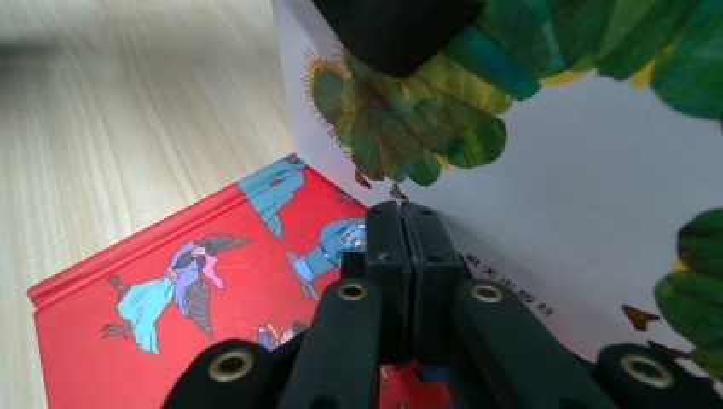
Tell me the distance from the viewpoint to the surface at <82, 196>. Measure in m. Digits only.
0.143
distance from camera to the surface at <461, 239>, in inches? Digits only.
3.4
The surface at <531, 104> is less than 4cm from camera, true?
nope
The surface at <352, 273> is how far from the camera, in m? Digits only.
0.078
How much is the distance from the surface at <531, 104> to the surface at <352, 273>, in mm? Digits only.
47
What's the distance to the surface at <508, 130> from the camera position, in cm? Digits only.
7.0
